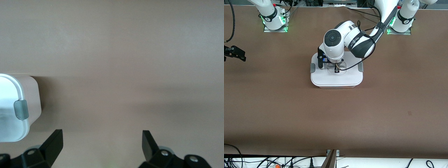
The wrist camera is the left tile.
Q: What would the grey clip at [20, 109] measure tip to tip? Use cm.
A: close to 6.8 cm
